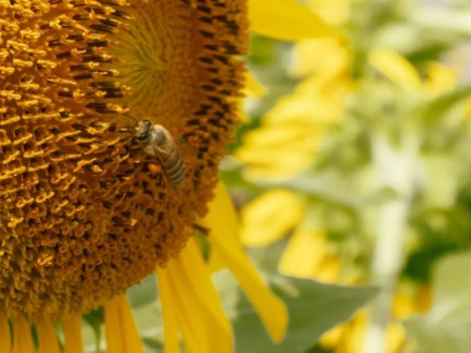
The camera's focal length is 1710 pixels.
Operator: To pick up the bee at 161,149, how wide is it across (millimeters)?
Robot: 5 mm.
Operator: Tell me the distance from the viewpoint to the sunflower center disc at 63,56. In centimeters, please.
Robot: 30 cm.
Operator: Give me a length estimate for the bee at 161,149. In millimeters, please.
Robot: 13 mm.
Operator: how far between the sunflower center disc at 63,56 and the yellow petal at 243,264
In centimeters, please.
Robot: 6 cm.
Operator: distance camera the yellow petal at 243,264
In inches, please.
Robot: 13 in.
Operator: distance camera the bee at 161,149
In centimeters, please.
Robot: 30 cm.
